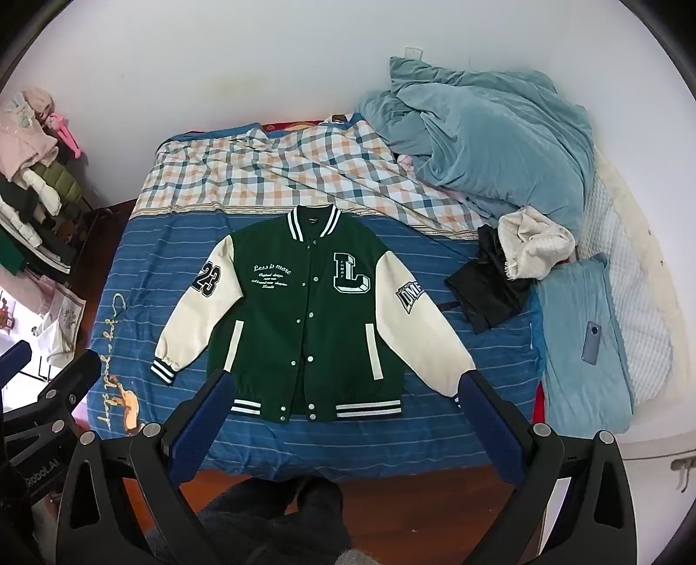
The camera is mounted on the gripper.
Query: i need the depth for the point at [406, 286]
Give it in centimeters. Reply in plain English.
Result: The distance between the lens and the point at [406, 286] is 76.8 cm.
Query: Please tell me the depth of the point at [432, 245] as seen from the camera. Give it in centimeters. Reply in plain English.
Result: The estimated depth of the point at [432, 245] from the camera is 83.8 cm.
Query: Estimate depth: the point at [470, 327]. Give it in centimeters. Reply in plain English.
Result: The point at [470, 327] lies at roughly 72.5 cm from the camera.
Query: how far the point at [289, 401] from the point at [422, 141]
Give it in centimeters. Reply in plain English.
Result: The segment joining the point at [289, 401] and the point at [422, 141] has a length of 93.2 cm.
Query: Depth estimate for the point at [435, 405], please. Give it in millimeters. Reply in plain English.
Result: The camera is separated from the point at [435, 405] by 627 mm.
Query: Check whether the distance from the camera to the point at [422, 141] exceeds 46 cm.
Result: yes
